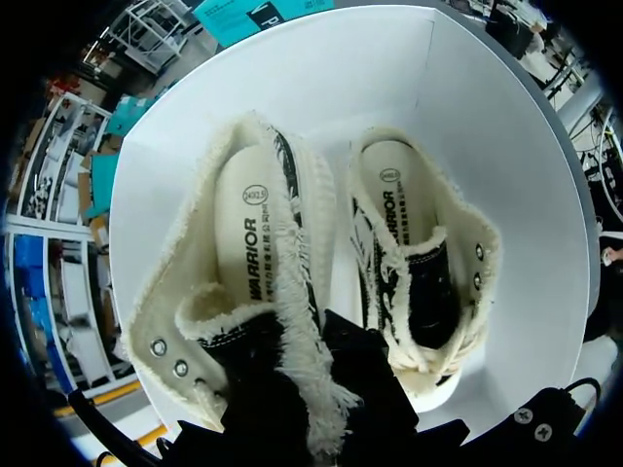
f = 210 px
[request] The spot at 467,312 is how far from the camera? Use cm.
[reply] Close to 9.6cm.
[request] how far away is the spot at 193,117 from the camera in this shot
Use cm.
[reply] Estimated at 14.0cm.
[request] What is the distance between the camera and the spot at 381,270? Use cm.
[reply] The camera is 10.2cm from the spot at 381,270.
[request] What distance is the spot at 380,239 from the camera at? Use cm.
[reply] It's roughly 10.0cm from the lens.
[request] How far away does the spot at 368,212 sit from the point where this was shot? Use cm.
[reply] 11.9cm from the camera.
